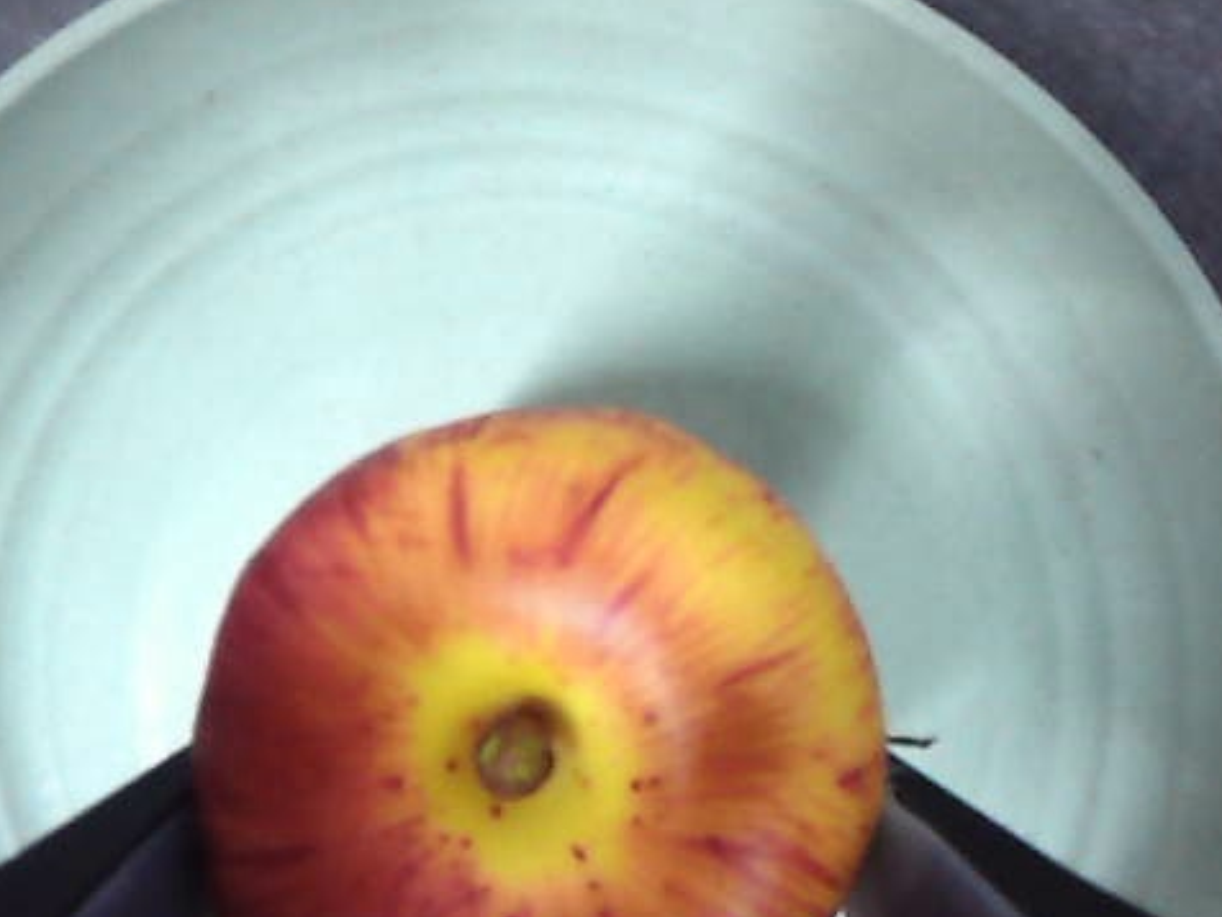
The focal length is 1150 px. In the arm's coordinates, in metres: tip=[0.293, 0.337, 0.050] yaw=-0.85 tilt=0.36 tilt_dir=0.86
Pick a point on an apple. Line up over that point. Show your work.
Apple: pixel (535, 748)
Going straight down, the gripper lands at: (540, 762)
Offset right in the image: about 0.002 m
Offset up in the image: about 0.008 m
Image right, in the arm's axes = (cos(yaw), sin(yaw)) = (cos(-0.85), sin(-0.85)) = (0.660, -0.751)
Image up, in the arm's axes = (-sin(yaw), cos(yaw)) = (0.751, 0.660)
Move = offset right * image right + offset up * image up = 0.002 * (0.660, -0.751) + 0.008 * (0.751, 0.660) = (0.007, 0.004) m
Target = tip + move = (0.293, 0.337) + (0.007, 0.004) = (0.300, 0.341) m
Length of the move = sqrt(0.007^2 + 0.004^2) = 0.008 m
Lined up to begin with (within 0.02 m)? 0.008 < 0.02, so yes
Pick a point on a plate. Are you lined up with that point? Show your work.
Plate: pixel (34, 312)
Going straight down, the gripper lands at: (540, 762)
Offset right in the image: about -0.069 m
Offset up in the image: about 0.054 m
Image right, in the arm's axes = (cos(yaw), sin(yaw)) = (cos(-0.85), sin(-0.85)) = (0.660, -0.751)
Image up, in the arm's axes = (-sin(yaw), cos(yaw)) = (0.751, 0.660)
Move = offset right * image right + offset up * image up = -0.069 * (0.660, -0.751) + 0.054 * (0.751, 0.660) = (-0.005, 0.087) m
Target = tip + move = (0.293, 0.337) + (-0.005, 0.087) = (0.288, 0.424) m
Length of the move = sqrt((-0.005)^2 + 0.087^2) = 0.087 m
Lined up (within 0.02 m)? 0.087 >= 0.02, so no
